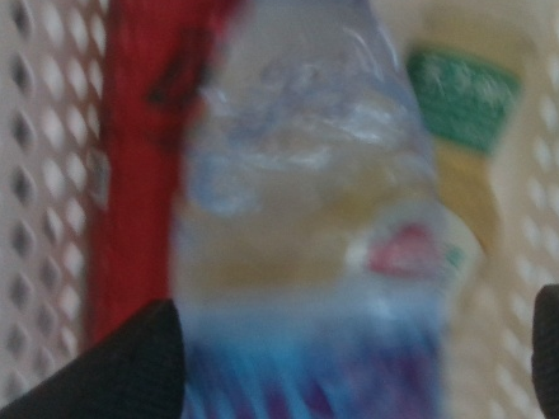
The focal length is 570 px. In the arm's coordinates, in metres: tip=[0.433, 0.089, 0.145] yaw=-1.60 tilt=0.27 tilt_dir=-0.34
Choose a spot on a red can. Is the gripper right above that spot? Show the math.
Red can: pixel (148, 152)
Spot straight below the gripper: (337, 254)
Error right in the picture: about -0.068 m
Error up in the picture: about 0.036 m
Picture right, in the arm's axes = (cos(yaw), sin(yaw)) = (cos(-1.60), sin(-1.60)) = (-0.029, -1.000)
Picture up, in the arm's axes = (-sin(yaw), cos(yaw)) = (1.000, -0.029)
Move = error right * picture right + error up * picture up = -0.068 * (-0.029, -1.000) + 0.036 * (1.000, -0.029) = (0.038, 0.067) m
Goal = tip + move = (0.433, 0.089) + (0.038, 0.067) = (0.471, 0.156) m
Distance to move = sqrt(0.038^2 + 0.067^2) = 0.077 m
Lined up (within 0.02 m)? 0.077 >= 0.02, so no
